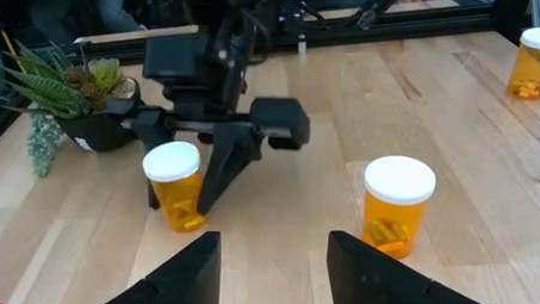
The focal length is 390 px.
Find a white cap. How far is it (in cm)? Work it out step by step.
Pixel: (401, 179)
Edges: (365, 180), (435, 180)
Size in pixels = 435 − 365 = 70 px
Actual size ≈ 4.4 cm
Distance = focal length × actual size ÷ size in pixels = 390 × 4.4 ÷ 70 = 24.5 cm
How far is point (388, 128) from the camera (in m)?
0.417
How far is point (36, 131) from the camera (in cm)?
43.0
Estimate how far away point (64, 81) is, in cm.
38.0
